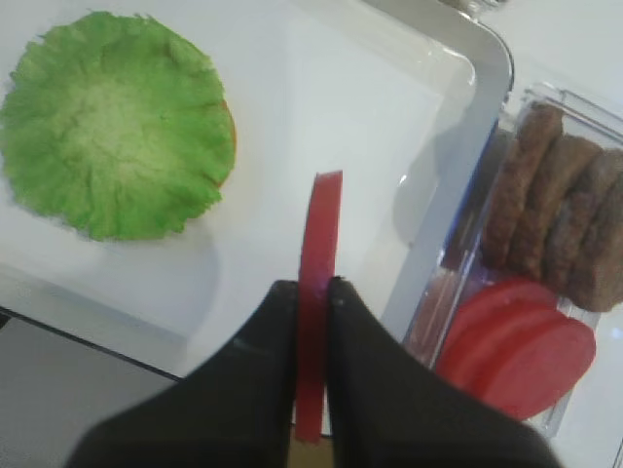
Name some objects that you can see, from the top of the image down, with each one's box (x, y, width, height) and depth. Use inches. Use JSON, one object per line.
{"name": "white tray", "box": [0, 0, 512, 375], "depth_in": 11.7}
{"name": "green lettuce leaf", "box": [0, 12, 236, 228], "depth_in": 9.9}
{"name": "clear plastic container", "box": [404, 84, 219, 354], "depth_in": 10.5}
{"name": "brown meat patty", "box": [482, 102, 81, 166], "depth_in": 9.5}
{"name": "brown meat patty", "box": [507, 135, 94, 145], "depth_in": 9.8}
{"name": "brown meat patty", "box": [542, 149, 81, 142], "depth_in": 10.1}
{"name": "brown meat patty", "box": [566, 176, 57, 136], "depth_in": 10.2}

